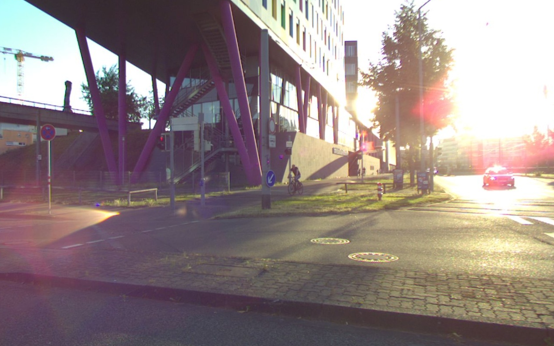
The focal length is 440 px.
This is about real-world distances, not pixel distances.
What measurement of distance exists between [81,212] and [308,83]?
37917 mm

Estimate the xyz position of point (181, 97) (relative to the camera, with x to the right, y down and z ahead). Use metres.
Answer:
(-8.43, -6.46, 37.80)

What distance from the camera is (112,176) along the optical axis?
37.1m

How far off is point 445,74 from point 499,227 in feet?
75.1

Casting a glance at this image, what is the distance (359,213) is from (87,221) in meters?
8.42

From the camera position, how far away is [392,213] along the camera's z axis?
528 inches

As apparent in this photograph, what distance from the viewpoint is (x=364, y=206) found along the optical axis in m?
15.8

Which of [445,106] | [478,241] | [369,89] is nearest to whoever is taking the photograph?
[478,241]

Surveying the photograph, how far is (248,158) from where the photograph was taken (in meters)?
32.8

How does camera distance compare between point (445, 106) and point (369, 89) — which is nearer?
point (445, 106)

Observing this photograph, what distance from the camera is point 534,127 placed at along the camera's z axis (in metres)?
63.2

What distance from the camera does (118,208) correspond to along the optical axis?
1773 centimetres

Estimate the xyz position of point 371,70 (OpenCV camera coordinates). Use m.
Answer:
(6.79, -7.25, 33.01)

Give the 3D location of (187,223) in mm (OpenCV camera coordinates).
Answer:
(-2526, 1380, 12198)

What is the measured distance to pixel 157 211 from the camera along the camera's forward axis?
54.2ft

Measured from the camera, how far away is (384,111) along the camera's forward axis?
32.3m

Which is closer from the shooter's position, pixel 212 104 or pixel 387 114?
pixel 387 114

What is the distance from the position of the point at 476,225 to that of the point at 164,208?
11.6 meters

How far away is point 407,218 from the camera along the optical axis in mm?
12153

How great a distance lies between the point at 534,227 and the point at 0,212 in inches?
668

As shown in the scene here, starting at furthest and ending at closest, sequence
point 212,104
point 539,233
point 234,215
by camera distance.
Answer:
1. point 212,104
2. point 234,215
3. point 539,233

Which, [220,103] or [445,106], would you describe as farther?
[220,103]

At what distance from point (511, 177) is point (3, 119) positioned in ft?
137
